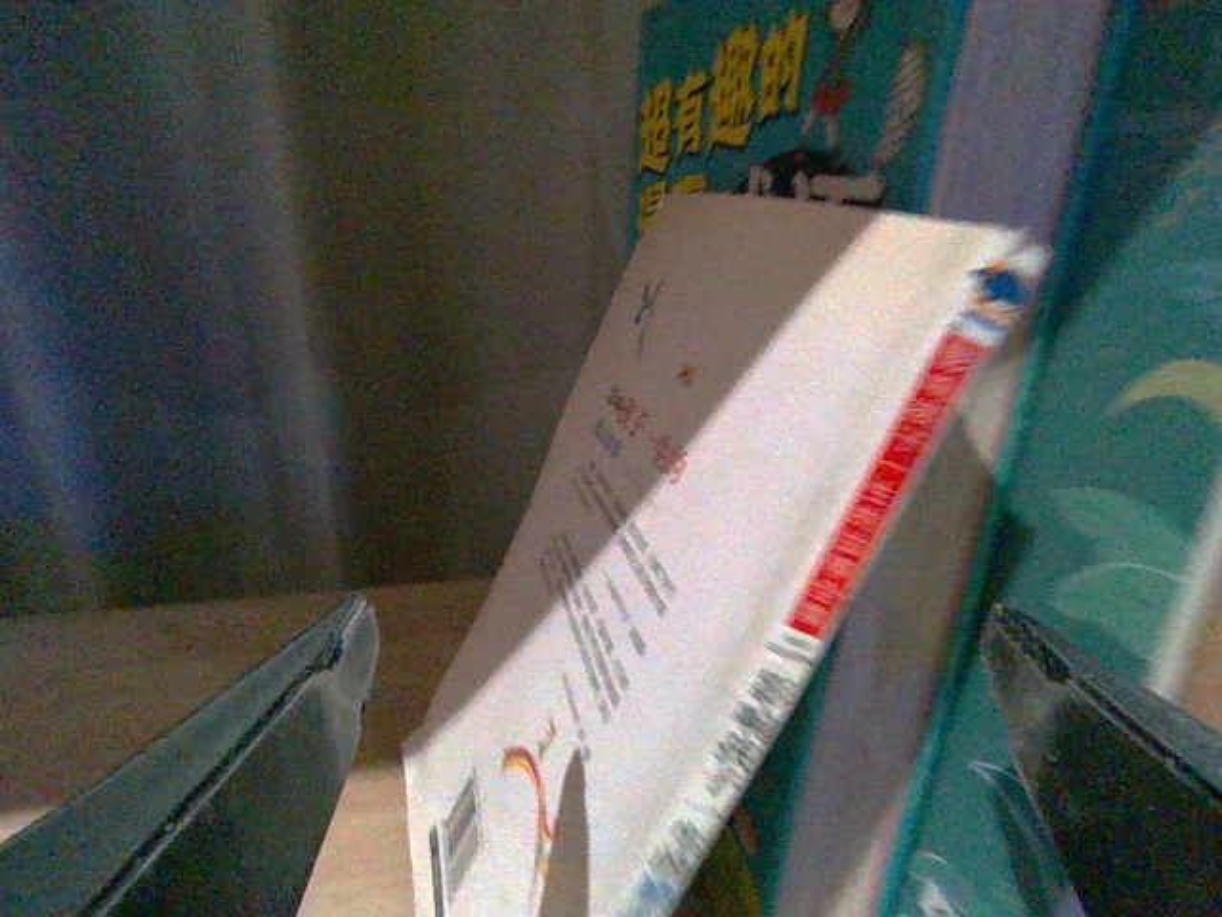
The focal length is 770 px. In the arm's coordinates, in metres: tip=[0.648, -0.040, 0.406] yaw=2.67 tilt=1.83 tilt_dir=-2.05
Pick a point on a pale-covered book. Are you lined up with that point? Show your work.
Pale-covered book: at (728, 476)
Going straight down, the gripper lands at: (667, 893)
Gap right in the picture ≈ 0.012 m
Gap up in the picture ≈ 0.034 m
Picture right, in the arm's axes = (cos(yaw), sin(yaw)) = (cos(2.67), sin(2.67)) = (-0.891, 0.454)
Picture up, in the arm's axes = (-sin(yaw), cos(yaw)) = (-0.454, -0.891)
Move = gap right * picture right + gap up * picture up = 0.012 * (-0.891, 0.454) + 0.034 * (-0.454, -0.891) = (-0.026, -0.025) m
New position = tip + move = (0.648, -0.040) + (-0.026, -0.025) = (0.622, -0.065) m
Distance to move = sqrt((-0.026)^2 + (-0.025)^2) = 0.036 m
Lined up (within 0.02 m)? 0.036 >= 0.02, so no
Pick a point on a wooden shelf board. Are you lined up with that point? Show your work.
Wooden shelf board: at (174, 660)
Going straight down, the gripper lands at: (667, 893)
Gap right in the picture ≈ -0.201 m
Gap up in the picture ≈ 0.215 m
Picture right, in the arm's axes = (cos(yaw), sin(yaw)) = (cos(2.67), sin(2.67)) = (-0.891, 0.454)
Picture up, in the arm's axes = (-sin(yaw), cos(yaw)) = (-0.454, -0.891)
Move = gap right * picture right + gap up * picture up = -0.201 * (-0.891, 0.454) + 0.215 * (-0.454, -0.891) = (0.081, -0.283) m
New position = tip + move = (0.648, -0.040) + (0.081, -0.283) = (0.729, -0.323) m
Distance to move = sqrt(0.081^2 + (-0.283)^2) = 0.294 m
Lined up (within 0.02 m)? 0.294 >= 0.02, so no
